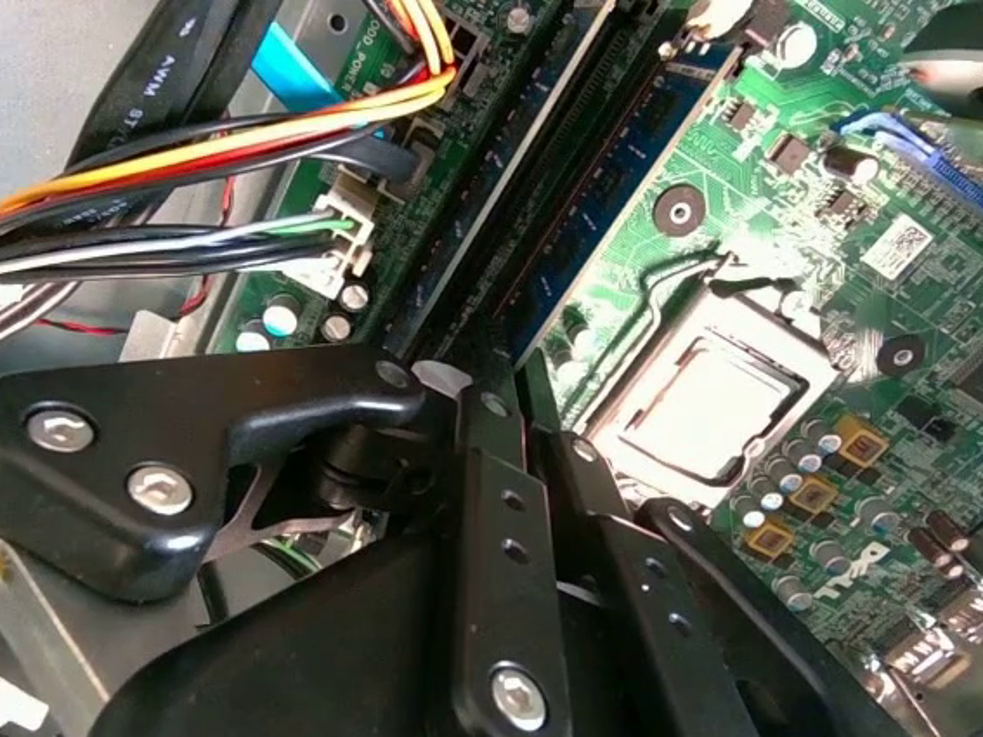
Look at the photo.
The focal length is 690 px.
How wide should I open the fingers to get around the processor socket? Use a full sentence.
The breadth of the processor socket is about 0.055 m.

From where this photo was taken, how far away is the processor socket? Use a full sentence.
From where the picture was taken, the processor socket is about 0.175 m away.

Camera distance of the motherboard at 735,229? Use a full sentence.
The motherboard at 735,229 lies at roughly 0.159 m from the camera.

